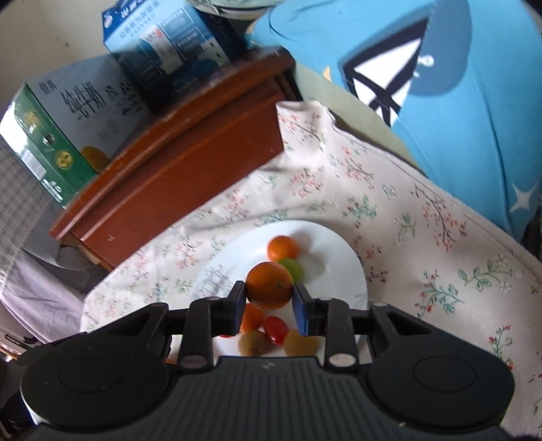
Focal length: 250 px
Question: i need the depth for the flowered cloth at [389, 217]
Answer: ~229 mm

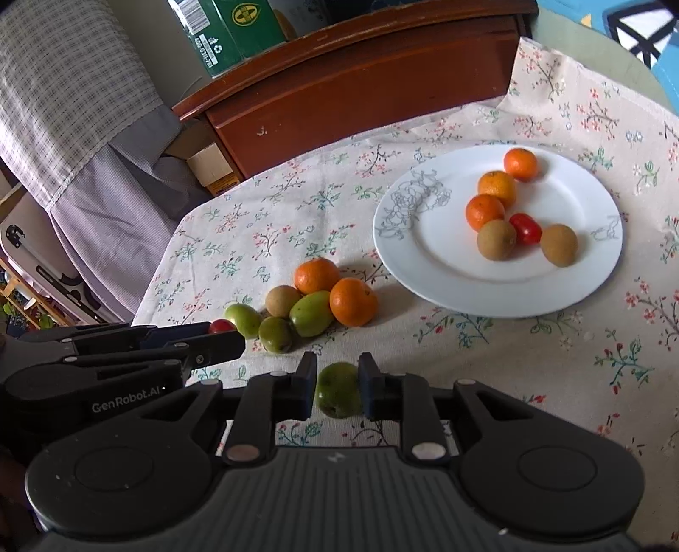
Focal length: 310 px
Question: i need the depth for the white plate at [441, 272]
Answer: ~206 mm

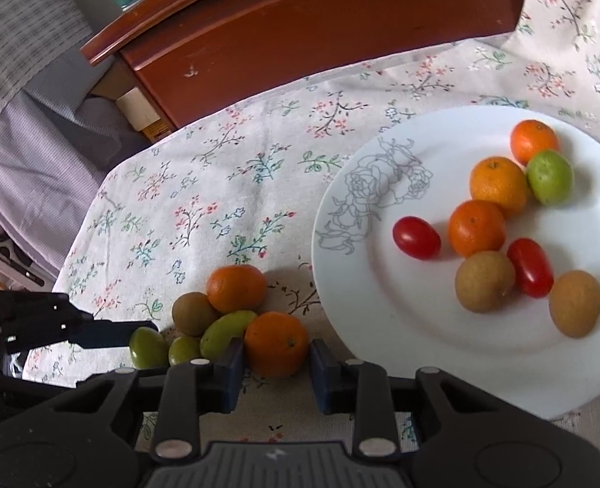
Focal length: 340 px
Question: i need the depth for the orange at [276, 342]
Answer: ~136 mm

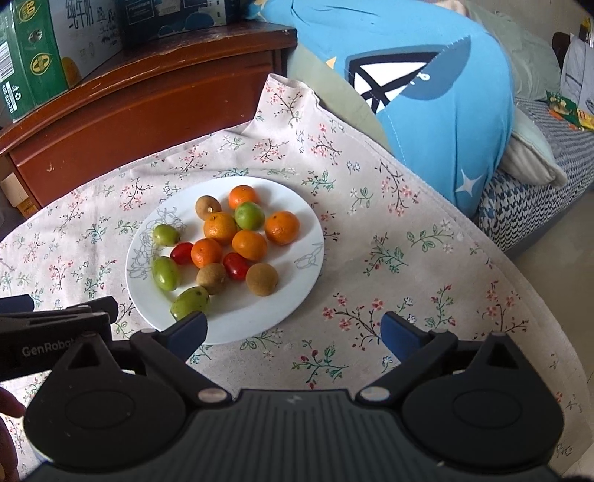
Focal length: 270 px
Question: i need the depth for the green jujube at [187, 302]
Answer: ~206 mm

